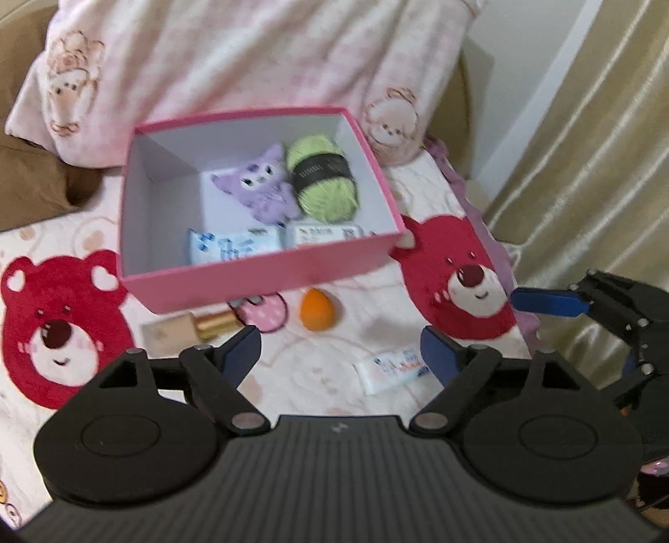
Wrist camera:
Which is closer to the camera if you compare the spot at pixel column 134, row 160 and the spot at pixel column 441, row 304?
The spot at pixel column 134, row 160.

Report the depth value at the spot at pixel column 434, row 55.
340 mm.

Depth estimate for the spot at pixel column 450, row 168, please.
510 mm.

Along the viewing direction, how far away is the spot at pixel column 412, row 25?
306 mm.

What is the true 3D distance from the spot at pixel column 450, row 168 to the spot at pixel column 412, row 25?
268 mm.

Tell me the distance from the viewpoint to the spot at pixel column 332, row 189.
371 mm.

